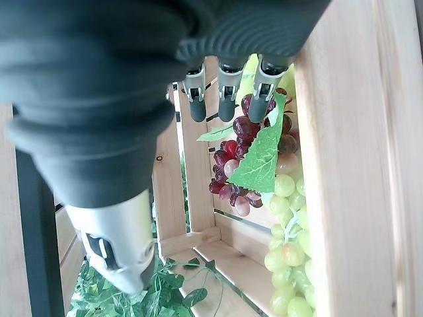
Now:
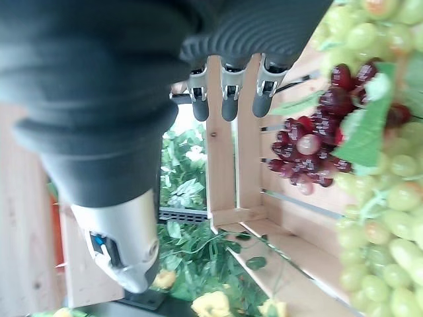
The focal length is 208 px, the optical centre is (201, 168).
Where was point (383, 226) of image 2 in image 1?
[297, 247]
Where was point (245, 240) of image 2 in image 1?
[192, 268]
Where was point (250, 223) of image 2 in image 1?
[202, 247]
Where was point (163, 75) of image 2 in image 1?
on the gripper
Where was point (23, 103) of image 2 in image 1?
on the gripper
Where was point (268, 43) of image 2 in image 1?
on the gripper
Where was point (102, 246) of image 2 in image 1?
on the gripper
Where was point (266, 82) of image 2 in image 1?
on the gripper
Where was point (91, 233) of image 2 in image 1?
on the gripper
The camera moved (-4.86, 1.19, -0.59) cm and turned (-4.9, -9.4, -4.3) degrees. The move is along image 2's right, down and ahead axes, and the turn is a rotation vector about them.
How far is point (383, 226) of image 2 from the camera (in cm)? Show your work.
In image 1: (297, 247)
Lens distortion: small
With the camera's turn undone = (297, 247) rotated by (4.9, 9.4, 4.3) degrees = (332, 242)
Disparity in x = 332 - 383 = -51 px
Pixels from centre = 332 - 201 = 131 px
Depth = (focal length * move right - pixels from centre * move ahead) / disparity = (208 * (-4.86) - 131 * (-0.59)) / (-51) = (-1010.88 - (-77.29)) / (-51) = -933.59 / (-51) = 18.3 cm
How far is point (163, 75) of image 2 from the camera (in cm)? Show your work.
In image 1: it moves with the camera, so can't triangulate
Depth: about 5.6 cm
